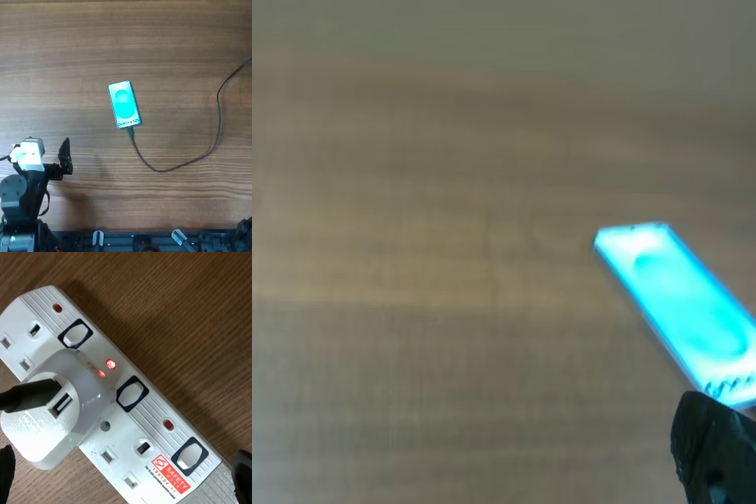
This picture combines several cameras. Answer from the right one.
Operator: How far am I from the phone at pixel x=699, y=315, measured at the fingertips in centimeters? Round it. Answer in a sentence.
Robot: From the end effector fingertips to the phone at pixel x=699, y=315 it is 25 cm.
